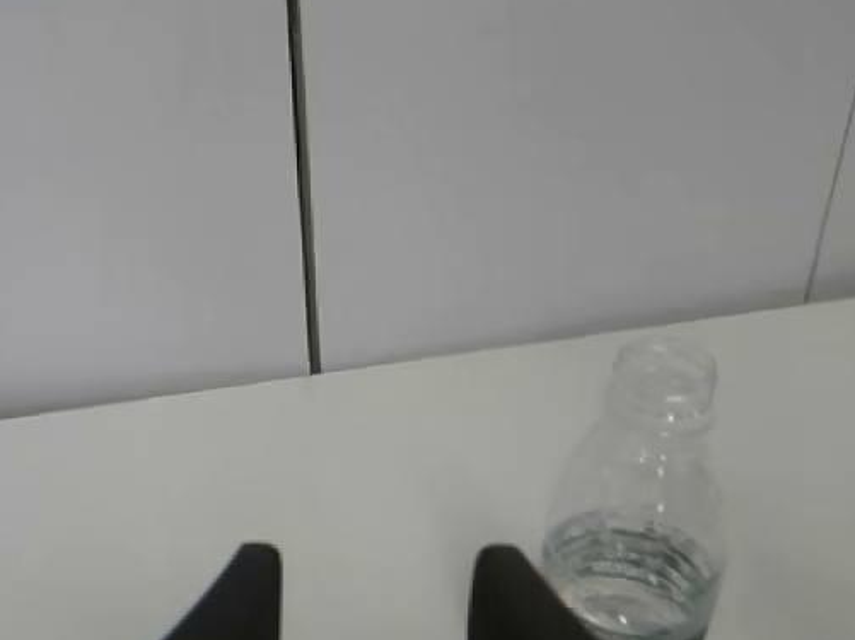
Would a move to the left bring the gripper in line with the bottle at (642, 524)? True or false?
false
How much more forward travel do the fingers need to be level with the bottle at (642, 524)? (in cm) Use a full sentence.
The forward distance from the fingertips along the gripper's pointing direction to the bottle at (642, 524) is 13 centimeters.
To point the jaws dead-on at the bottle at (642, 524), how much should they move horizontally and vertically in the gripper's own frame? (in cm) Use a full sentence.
It's 9 centimeters right and 7 centimeters down in the gripper's frame.
